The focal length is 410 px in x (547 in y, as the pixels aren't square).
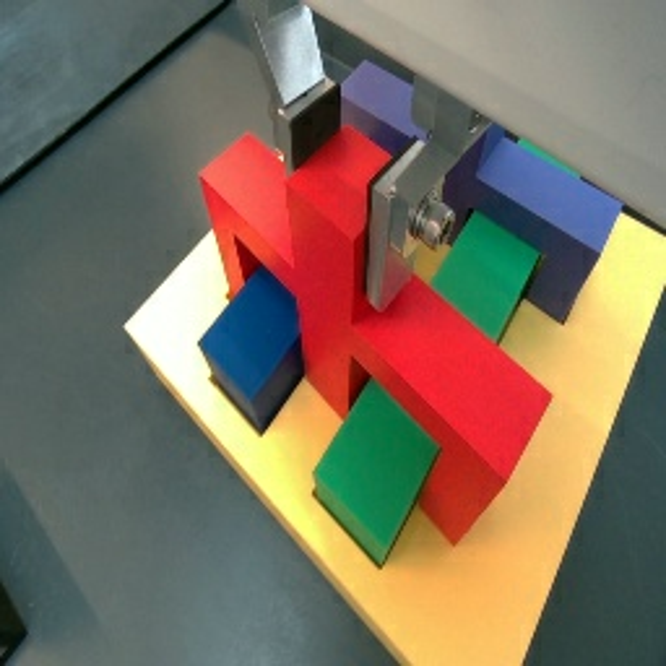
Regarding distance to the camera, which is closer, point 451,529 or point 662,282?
point 451,529

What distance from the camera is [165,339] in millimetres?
227

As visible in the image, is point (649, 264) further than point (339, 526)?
Yes

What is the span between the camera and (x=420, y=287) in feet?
0.52

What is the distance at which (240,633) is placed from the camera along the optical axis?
21.5 centimetres

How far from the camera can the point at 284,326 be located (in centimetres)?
19.2

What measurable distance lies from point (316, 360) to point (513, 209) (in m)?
0.11

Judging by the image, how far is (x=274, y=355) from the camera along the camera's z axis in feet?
0.61

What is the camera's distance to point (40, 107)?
1.210ft

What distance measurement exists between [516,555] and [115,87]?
1.474 feet

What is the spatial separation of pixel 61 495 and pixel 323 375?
0.18 m

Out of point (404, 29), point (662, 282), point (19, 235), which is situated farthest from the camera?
point (19, 235)

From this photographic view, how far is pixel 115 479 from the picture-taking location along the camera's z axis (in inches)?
9.90

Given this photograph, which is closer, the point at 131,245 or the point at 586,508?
the point at 586,508

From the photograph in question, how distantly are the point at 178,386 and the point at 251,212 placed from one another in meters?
0.08

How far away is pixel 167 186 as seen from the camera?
351 millimetres

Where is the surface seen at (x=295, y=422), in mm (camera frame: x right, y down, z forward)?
(-15, 34, 204)

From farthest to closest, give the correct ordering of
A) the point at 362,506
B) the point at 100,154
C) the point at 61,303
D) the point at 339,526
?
the point at 100,154
the point at 61,303
the point at 339,526
the point at 362,506

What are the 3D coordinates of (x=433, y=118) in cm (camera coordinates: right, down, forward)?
(3.0, -4.5, 11.2)

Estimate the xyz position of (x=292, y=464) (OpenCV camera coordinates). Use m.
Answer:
(-0.016, 0.048, 0.195)

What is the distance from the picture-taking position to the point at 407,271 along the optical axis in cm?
14.3

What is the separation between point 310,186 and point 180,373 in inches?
4.84

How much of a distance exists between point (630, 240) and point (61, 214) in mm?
422
